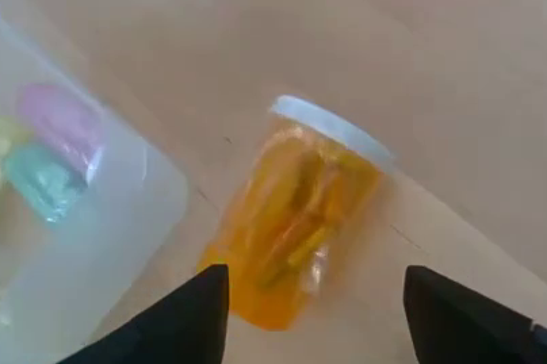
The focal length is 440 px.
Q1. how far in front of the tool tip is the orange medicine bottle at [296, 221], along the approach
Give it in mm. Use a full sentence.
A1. In the gripper's forward direction, the gap from the tips to the orange medicine bottle at [296, 221] measures 28 millimeters.

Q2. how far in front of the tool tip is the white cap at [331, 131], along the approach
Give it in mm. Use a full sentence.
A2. In the gripper's forward direction, the gap from the tips to the white cap at [331, 131] measures 39 millimeters.

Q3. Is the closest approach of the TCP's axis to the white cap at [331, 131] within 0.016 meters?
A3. no

